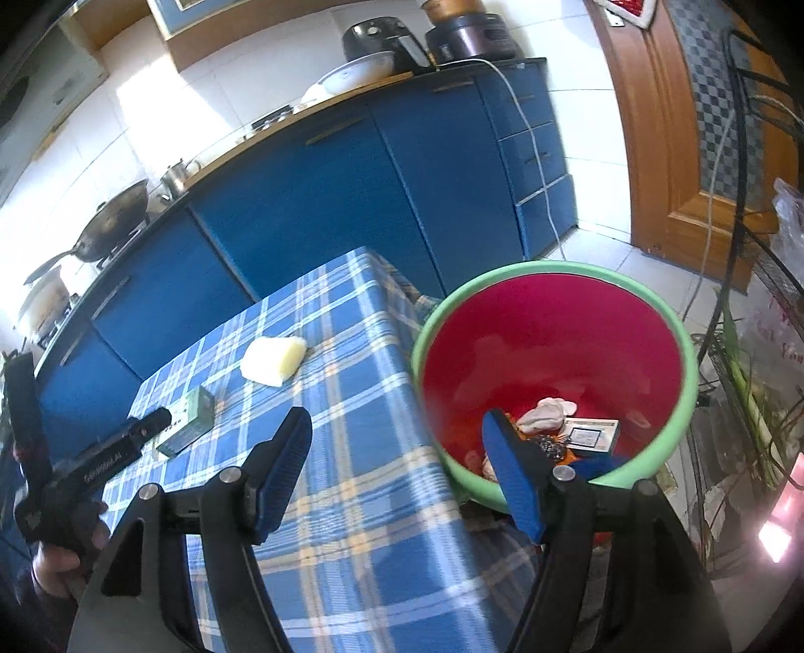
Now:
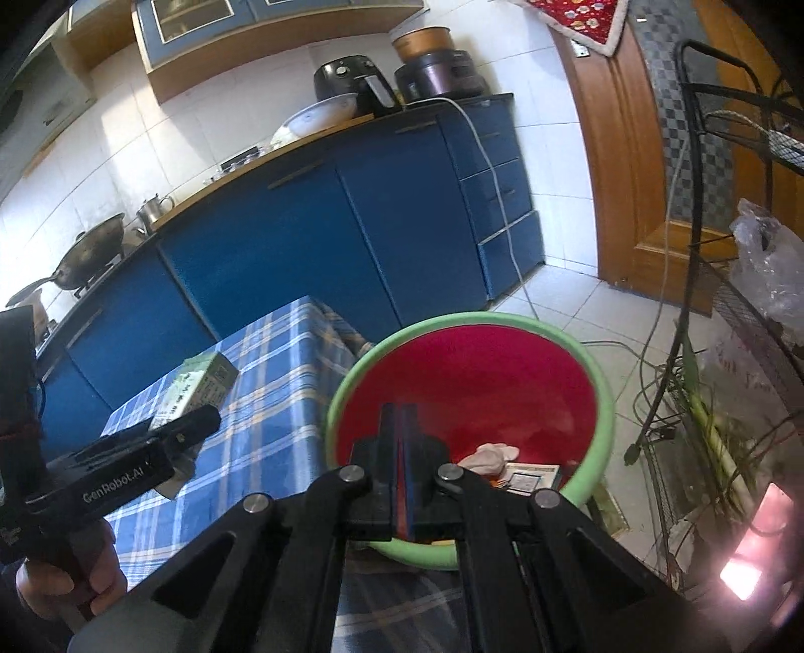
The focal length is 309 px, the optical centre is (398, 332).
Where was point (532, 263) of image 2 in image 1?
[566, 226]
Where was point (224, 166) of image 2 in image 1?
[255, 125]
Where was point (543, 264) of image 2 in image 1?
[576, 228]
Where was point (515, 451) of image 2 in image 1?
[573, 406]
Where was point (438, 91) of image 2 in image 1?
[472, 52]
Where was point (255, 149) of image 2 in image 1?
[288, 108]
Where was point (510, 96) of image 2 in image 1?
[544, 60]
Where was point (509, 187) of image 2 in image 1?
[544, 150]
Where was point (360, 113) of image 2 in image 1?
[397, 71]
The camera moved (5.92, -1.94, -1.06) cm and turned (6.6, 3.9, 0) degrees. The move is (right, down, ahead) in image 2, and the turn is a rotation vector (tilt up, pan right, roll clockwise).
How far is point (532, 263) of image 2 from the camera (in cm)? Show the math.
Same point in image 1: (566, 226)
Lens distortion: too large to triangulate
Depth ≈ 124.8 cm
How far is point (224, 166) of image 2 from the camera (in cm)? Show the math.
Same point in image 1: (255, 125)
Lens distortion: too large to triangulate
Depth ≈ 67.0 cm
